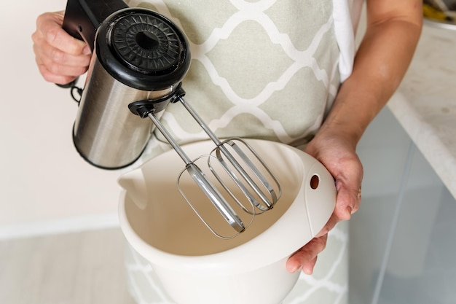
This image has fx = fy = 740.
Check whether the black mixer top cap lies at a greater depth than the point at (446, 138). no
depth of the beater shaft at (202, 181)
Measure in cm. about 74.1 cm
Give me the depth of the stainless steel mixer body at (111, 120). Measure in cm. about 80.8 cm
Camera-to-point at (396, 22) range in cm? about 100.0 cm
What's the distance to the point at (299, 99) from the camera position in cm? about 90.3 cm
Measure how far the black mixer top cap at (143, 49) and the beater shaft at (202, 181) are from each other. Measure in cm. about 14.2 cm
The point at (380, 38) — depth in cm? about 99.4 cm
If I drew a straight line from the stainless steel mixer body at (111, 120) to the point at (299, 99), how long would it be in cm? about 23.6 cm
